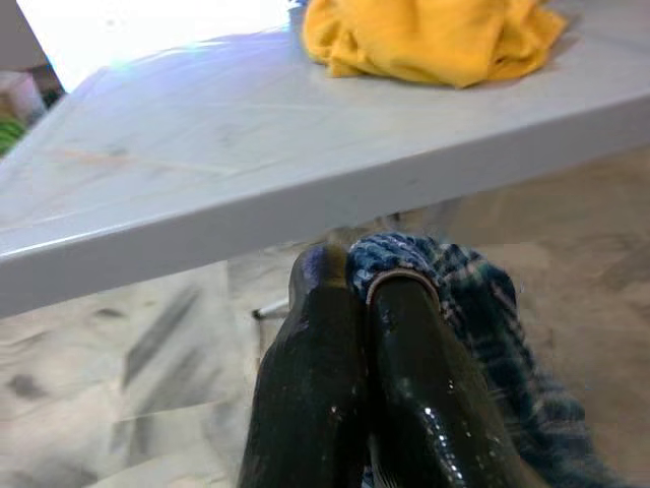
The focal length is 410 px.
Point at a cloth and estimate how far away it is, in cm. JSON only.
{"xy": [457, 43], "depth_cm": 28.8}
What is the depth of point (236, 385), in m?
1.010
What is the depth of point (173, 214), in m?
0.224
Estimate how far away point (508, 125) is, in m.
0.243
